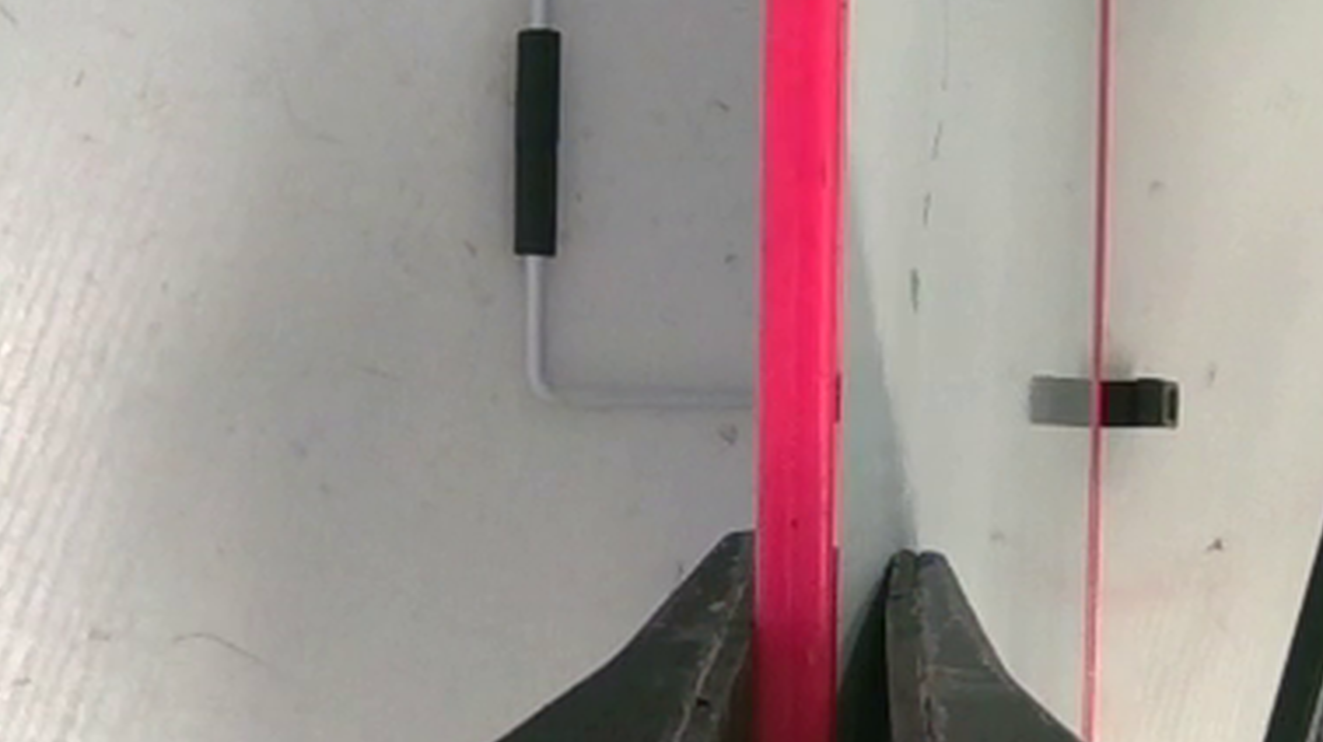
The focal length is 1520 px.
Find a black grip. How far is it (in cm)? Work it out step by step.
Location: (537, 78)
Endpoints: (537, 29), (537, 253)
Size in the image = 253 - 29 = 224 px
True size ≈ 5.3 cm
Depth = focal length · true size / size in the image = 1520 · 5.3 / 224 = 36.0 cm
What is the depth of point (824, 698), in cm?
11.6
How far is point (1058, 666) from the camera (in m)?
0.421
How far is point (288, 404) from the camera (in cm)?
33.8
